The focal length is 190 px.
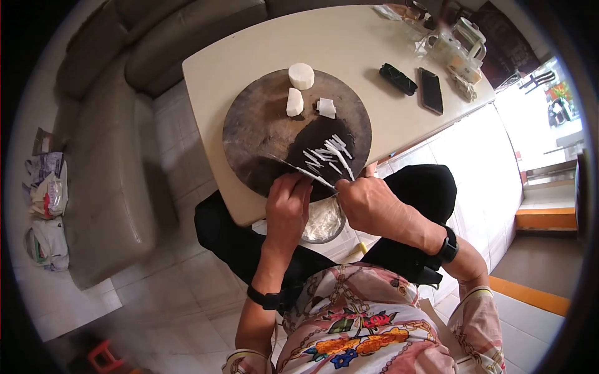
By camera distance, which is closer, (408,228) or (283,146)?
(408,228)

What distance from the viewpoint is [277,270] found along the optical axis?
1.008 feet

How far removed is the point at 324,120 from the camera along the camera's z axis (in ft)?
1.203

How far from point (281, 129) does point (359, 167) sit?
172 millimetres

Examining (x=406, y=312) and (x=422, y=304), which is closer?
(x=406, y=312)

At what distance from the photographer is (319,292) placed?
0.352 metres

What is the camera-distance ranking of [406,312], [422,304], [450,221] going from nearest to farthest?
[406,312] → [422,304] → [450,221]

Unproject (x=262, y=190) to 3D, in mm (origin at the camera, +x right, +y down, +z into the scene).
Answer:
(-67, -13, 361)

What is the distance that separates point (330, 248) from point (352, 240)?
0.371 feet

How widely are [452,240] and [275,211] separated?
281 mm

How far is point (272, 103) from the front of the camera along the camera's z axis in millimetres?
372

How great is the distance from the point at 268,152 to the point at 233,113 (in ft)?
0.425

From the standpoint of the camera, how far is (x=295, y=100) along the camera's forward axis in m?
0.338

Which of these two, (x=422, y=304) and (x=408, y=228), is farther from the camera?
(x=422, y=304)

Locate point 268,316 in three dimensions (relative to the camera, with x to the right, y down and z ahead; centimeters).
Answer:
(-5.4, 21.9, 30.1)

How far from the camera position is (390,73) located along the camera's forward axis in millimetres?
389

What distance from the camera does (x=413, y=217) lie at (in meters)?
0.222

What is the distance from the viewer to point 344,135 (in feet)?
1.198

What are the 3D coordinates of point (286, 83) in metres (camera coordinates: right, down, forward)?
(-0.027, -0.258, 0.379)

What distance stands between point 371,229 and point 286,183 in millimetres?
152

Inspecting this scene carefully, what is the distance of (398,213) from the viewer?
22.5 centimetres

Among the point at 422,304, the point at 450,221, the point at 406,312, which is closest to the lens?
the point at 406,312

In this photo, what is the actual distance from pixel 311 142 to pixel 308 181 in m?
0.081
